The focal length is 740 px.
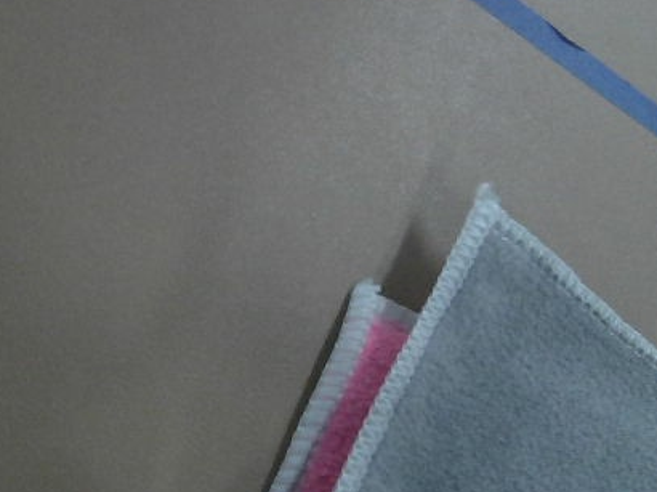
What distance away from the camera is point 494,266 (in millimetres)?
195

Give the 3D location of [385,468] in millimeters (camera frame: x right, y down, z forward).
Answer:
(13, 52, 174)

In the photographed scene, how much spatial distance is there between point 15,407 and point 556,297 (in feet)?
0.454

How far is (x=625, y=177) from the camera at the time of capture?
228 millimetres

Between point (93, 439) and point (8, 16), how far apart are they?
0.298 feet

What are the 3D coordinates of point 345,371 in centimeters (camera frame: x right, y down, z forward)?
(0.4, 2.9, 17.5)

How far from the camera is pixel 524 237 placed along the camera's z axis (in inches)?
7.93

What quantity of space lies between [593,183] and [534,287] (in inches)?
1.68

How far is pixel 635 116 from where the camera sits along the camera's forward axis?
23.5cm

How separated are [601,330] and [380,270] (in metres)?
0.071

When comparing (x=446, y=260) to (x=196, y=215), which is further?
(x=446, y=260)

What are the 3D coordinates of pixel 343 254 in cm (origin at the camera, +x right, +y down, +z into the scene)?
(0.4, 0.2, 18.2)

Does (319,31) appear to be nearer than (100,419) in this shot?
No

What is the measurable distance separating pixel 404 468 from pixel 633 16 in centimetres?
16.4

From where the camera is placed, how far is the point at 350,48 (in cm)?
19.2

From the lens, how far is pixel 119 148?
0.537 feet

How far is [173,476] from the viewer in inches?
6.21

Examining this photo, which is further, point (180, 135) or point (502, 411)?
point (502, 411)

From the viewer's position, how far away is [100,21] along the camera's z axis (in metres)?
0.166

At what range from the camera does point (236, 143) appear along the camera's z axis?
175mm

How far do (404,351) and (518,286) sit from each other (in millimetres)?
42
